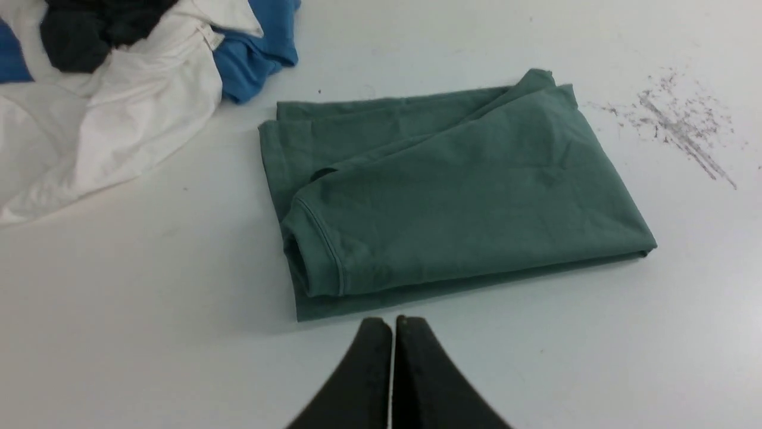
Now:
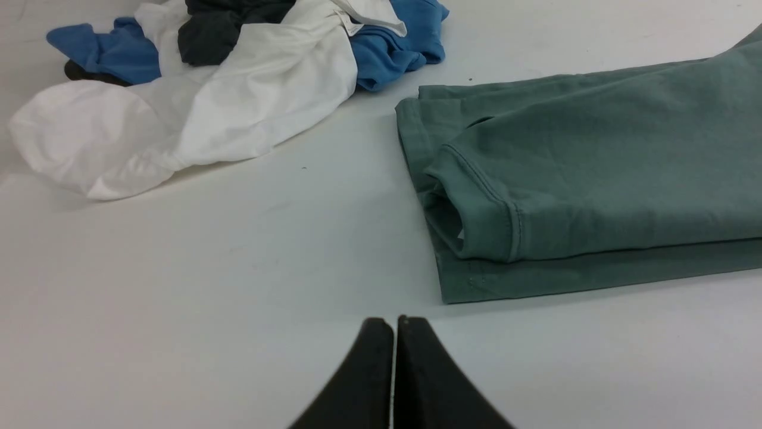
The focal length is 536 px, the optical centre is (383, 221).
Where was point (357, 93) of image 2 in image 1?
[224, 102]
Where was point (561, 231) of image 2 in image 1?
[369, 279]
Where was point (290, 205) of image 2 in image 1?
[179, 230]
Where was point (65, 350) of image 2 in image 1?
[25, 368]
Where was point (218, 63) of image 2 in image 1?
[90, 72]
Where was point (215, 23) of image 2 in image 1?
[84, 37]
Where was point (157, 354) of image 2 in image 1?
[99, 367]
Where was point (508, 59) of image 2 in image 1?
[351, 69]
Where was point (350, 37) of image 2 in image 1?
[213, 51]
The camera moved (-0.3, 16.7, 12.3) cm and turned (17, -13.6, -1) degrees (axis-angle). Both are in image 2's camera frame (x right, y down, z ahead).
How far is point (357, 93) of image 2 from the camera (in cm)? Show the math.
Match in image 1: (224, 102)
Lens distortion: small
With the camera's turn undone = (224, 102) rotated by (-17, 13.6, 1) degrees = (359, 264)
Disparity in y = 264 − 93 = 171 px
Pixels from centre = 264 − 221 = 43 px
Depth = (focal length × move down − pixels from centre × move ahead) ÷ disparity = (536 × 16.7 − 43 × 12.3) ÷ 171 = (8951.2 − 528.9) ÷ 171 = 8422.3 ÷ 171 = 49.3 cm
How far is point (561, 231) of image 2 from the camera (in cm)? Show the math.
Match in image 1: (369, 279)
Lens distortion: small
With the camera's turn undone = (369, 279) rotated by (-17, 13.6, 1) degrees = (501, 456)
Disparity in y = 456 − 231 = 225 px
Pixels from centre = 456 − 221 = 235 px
Depth = (focal length × move down − pixels from centre × move ahead) ÷ disparity = (536 × 16.7 − 235 × 12.3) ÷ 225 = (8951.2 − 2890.5) ÷ 225 = 6060.7 ÷ 225 = 26.9 cm
